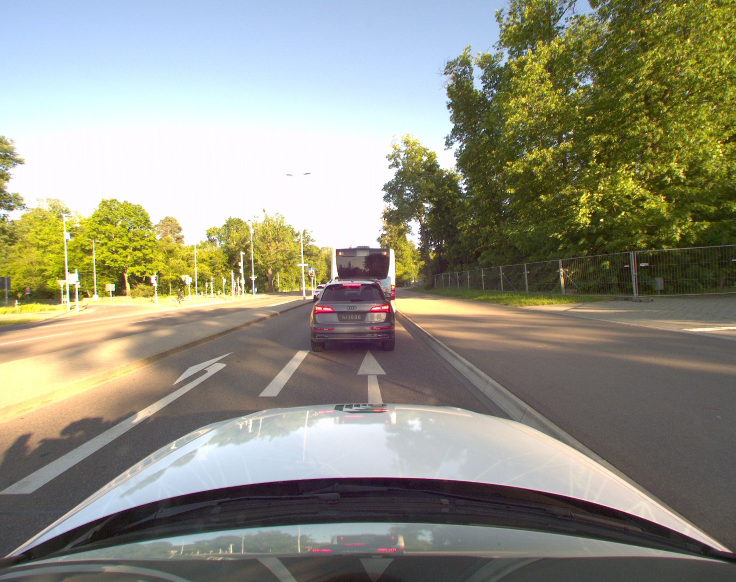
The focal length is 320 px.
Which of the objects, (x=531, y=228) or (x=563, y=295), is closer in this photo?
(x=563, y=295)

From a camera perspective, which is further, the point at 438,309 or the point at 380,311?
the point at 438,309

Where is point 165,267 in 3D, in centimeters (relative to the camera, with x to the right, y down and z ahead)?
(-4745, -545, 7330)

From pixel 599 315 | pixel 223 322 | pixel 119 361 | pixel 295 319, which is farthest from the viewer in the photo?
pixel 295 319

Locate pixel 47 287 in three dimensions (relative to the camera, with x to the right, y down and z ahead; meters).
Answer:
(-67.69, -0.65, 65.44)

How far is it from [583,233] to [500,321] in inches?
420

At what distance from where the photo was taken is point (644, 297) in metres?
14.3

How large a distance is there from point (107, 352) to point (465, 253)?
108 ft

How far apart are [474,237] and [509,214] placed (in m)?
7.13

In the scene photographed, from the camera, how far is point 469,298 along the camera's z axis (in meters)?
20.8

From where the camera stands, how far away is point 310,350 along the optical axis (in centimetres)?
723

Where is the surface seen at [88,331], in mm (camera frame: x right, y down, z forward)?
(-10359, 1465, 11563)

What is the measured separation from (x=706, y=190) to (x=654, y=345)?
13049 mm

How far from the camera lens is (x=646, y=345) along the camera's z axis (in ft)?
19.5

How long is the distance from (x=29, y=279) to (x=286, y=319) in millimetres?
86399

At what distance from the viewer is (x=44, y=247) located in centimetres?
6563

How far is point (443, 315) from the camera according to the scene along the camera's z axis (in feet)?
40.2

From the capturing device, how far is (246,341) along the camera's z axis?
8.70m

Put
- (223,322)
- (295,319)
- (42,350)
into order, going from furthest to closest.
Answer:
(295,319), (223,322), (42,350)

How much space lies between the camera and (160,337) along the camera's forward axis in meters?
8.78

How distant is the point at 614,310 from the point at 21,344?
1832 centimetres

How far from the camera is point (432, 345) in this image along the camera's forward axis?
770 centimetres

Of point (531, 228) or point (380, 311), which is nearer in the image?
point (380, 311)
